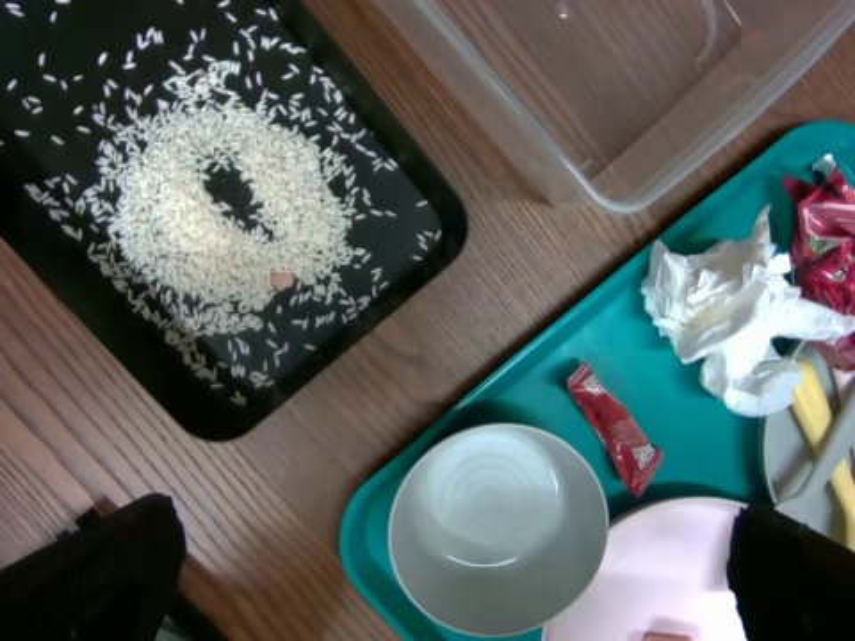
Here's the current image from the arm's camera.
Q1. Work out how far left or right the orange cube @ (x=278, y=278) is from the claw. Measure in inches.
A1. Probably 4.0 inches to the left.

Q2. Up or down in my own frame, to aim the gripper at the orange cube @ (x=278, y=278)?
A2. Shift down.

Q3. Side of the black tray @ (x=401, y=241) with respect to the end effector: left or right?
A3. Left, no doubt.

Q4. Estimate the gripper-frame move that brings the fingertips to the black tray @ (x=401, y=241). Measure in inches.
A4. Go 1.3 inches to the left, 1.3 inches down and 9.9 inches forward.

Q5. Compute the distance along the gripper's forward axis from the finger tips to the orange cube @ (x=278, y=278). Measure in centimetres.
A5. Still 23.5 centimetres.

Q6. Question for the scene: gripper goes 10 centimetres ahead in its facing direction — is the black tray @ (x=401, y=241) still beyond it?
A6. yes

